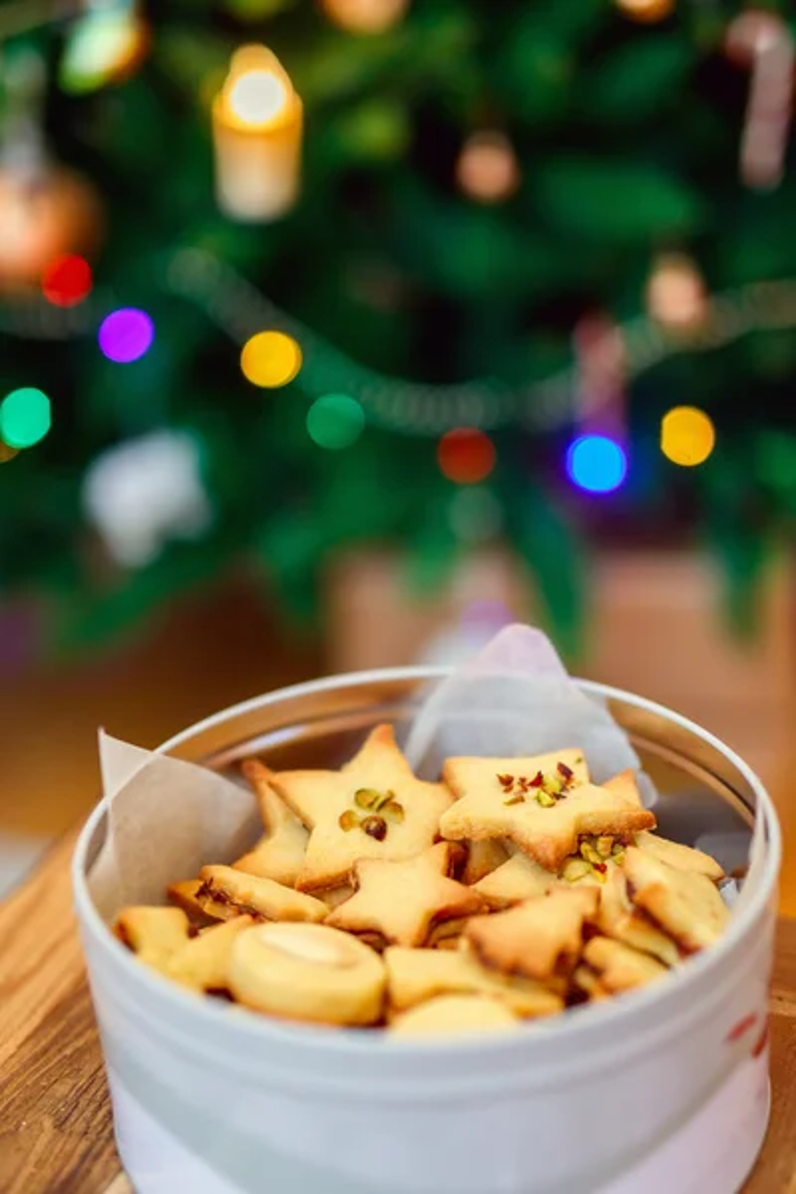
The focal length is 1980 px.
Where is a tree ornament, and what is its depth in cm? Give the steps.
Location: (257, 138)
Edge pixels: (257, 46), (257, 221)
Apparent size = 221 - 46 = 175 px
Physical size ~ 9.0 cm
Depth = focal length * physical size / apparent size = 1980 * 9.0 / 175 = 101.8 cm
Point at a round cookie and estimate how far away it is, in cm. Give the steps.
Location: (307, 974)
Edge pixels: (231, 958), (383, 990)
Apparent size = sqrt((383 - 231)**2 + (990 - 958)**2) = 155 px
Physical size ~ 4.0 cm
Depth = focal length * physical size / apparent size = 1980 * 4.0 / 155 = 51.1 cm
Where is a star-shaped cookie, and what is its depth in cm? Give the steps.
Location: (536, 804)
Edge pixels: (454, 795), (653, 818)
Apparent size = sqrt((653 - 454)**2 + (818 - 795)**2) = 200 px
Physical size ~ 5.9 cm
Depth = focal length * physical size / apparent size = 1980 * 5.9 / 200 = 58.4 cm
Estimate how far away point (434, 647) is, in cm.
139.1
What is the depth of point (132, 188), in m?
1.280
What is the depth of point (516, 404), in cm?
122.5
